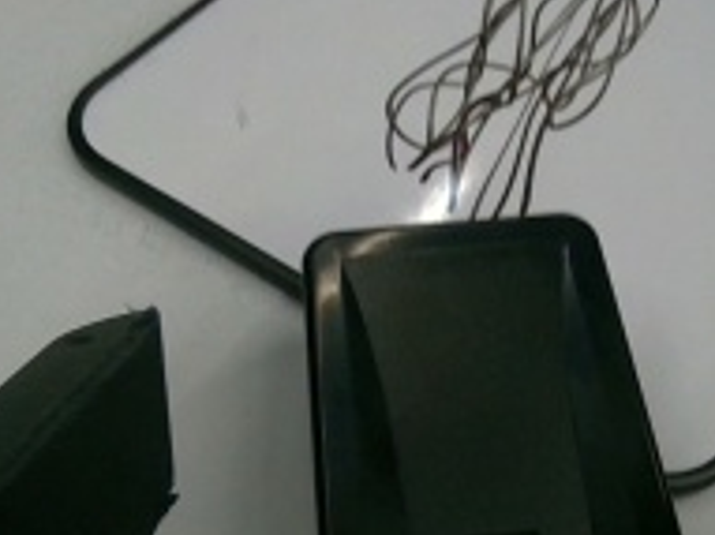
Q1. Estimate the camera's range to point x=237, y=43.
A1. Approximately 21 cm

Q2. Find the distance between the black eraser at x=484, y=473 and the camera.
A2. Approximately 11 cm

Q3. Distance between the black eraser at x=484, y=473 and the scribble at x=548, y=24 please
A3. Approximately 14 cm

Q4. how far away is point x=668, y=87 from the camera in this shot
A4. Approximately 20 cm

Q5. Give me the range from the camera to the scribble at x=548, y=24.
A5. Approximately 22 cm

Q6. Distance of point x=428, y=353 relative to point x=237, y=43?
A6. Approximately 12 cm

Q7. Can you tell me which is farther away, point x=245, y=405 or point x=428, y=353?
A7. Point x=245, y=405

